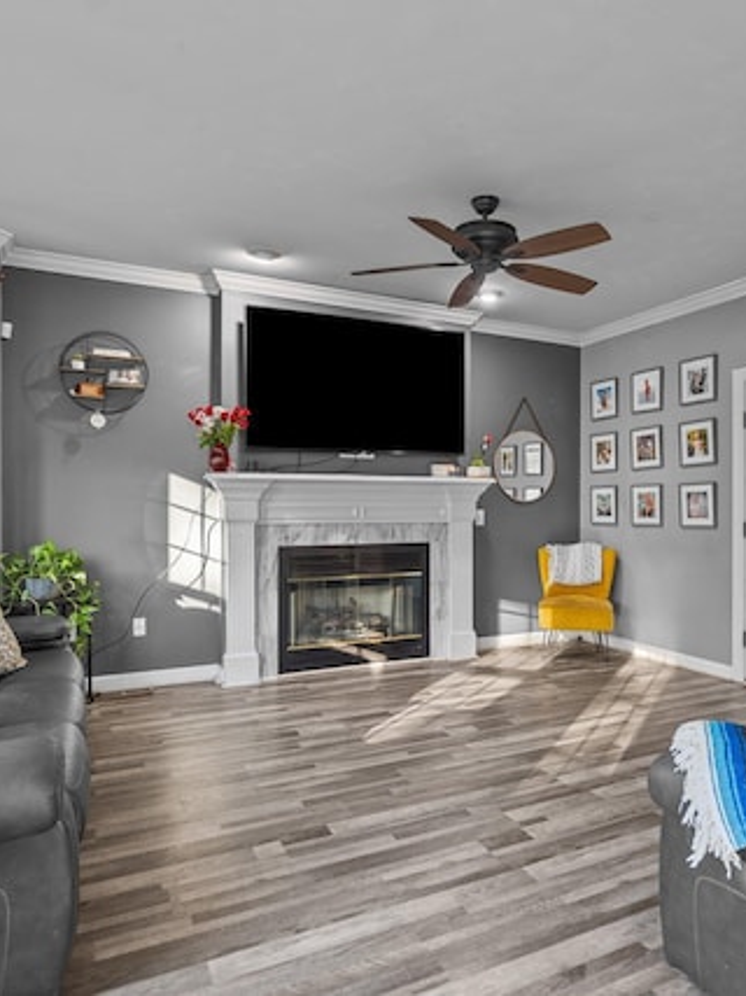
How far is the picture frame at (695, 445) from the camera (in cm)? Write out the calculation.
Opposite edges: (697, 420), (697, 465)
Actual size ≈ 32.5 cm
Apparent size = 465 − 420 = 45 px
Focal length ≈ 710 px
Distance from the camera = focal length × actual size ÷ apparent size = 710 × 32.5 ÷ 45 = 512.8 cm
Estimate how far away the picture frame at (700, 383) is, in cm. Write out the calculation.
Opposite edges: (697, 356), (697, 403)
Actual size ≈ 33.5 cm
Apparent size = 403 − 356 = 47 px
Distance from the camera = focal length × actual size ÷ apparent size = 710 × 33.5 ÷ 47 = 506.1 cm
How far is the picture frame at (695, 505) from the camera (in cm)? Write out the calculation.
Opposite edges: (697, 483), (697, 528)
Actual size ≈ 32.1 cm
Apparent size = 528 − 483 = 45 px
Distance from the camera = focal length × actual size ÷ apparent size = 710 × 32.1 ÷ 45 = 506.5 cm
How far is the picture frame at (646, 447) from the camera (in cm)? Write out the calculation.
Opposite edges: (646, 427), (646, 469)
Actual size ≈ 32.2 cm
Apparent size = 469 − 427 = 42 px
Distance from the camera = focal length × actual size ÷ apparent size = 710 × 32.2 ÷ 42 = 544.3 cm
